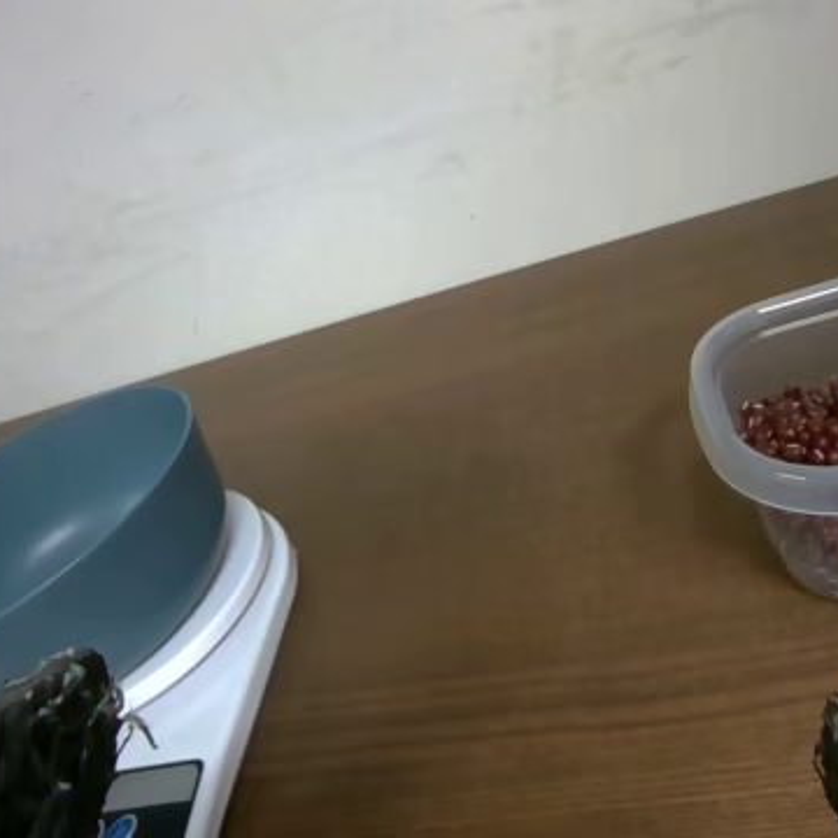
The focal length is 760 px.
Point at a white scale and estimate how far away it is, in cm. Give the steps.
Pixel: (196, 685)
Edge pixels: (149, 658), (262, 694)
Apparent size = √((262 - 149)² + (694 - 658)²) = 119 px
Real size ≈ 4.7 cm
Depth = focal length × real size / apparent size = 760 × 4.7 / 119 = 30.0 cm
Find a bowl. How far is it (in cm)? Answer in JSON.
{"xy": [77, 583], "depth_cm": 26.0}
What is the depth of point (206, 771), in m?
0.276
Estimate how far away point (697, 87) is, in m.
0.531
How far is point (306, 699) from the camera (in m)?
0.316
